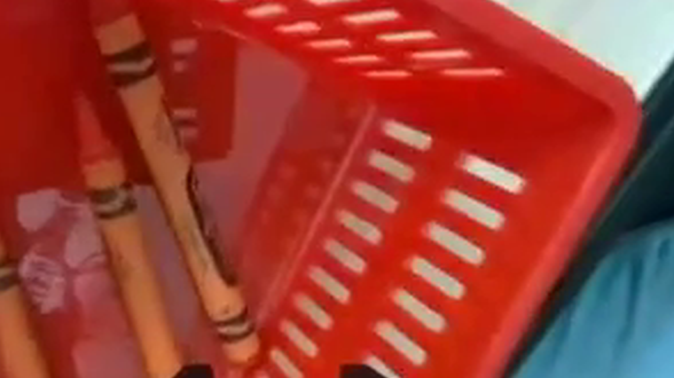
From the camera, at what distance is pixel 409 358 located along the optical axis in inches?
5.49

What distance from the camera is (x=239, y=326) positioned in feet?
0.541

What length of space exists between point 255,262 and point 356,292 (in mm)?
26

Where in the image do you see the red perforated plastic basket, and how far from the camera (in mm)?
(441, 225), 144 mm

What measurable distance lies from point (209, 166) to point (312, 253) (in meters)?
0.031

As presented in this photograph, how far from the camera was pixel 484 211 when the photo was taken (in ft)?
0.451

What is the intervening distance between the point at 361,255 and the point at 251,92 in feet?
0.134

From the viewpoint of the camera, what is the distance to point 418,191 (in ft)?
0.495

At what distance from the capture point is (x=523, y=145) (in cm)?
13.3

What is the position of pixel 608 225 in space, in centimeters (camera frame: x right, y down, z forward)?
(7.1, 1.0, 21.0)

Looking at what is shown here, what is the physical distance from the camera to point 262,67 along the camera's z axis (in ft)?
0.511

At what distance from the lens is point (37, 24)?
0.135 m

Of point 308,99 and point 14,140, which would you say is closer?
point 14,140

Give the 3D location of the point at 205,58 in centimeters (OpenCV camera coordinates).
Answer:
(-2.7, -2.6, 15.0)

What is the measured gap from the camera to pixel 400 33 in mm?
121

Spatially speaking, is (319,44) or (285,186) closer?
(319,44)

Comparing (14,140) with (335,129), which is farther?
(335,129)
